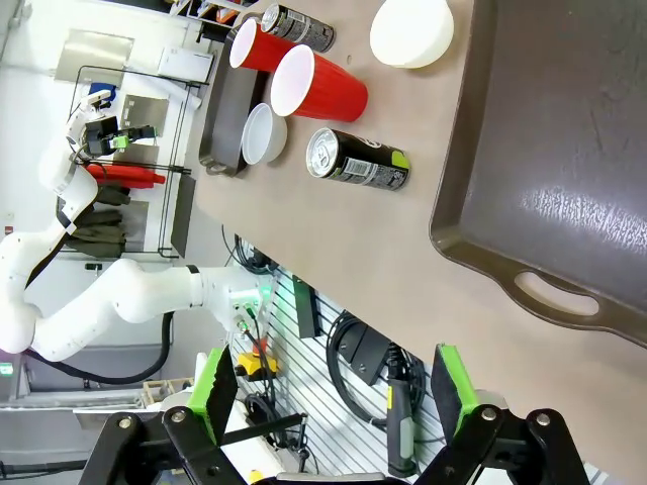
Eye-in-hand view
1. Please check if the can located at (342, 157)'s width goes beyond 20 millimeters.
Yes
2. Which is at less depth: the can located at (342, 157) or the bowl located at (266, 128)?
The can
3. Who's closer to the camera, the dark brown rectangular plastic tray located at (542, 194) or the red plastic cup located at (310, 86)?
The dark brown rectangular plastic tray
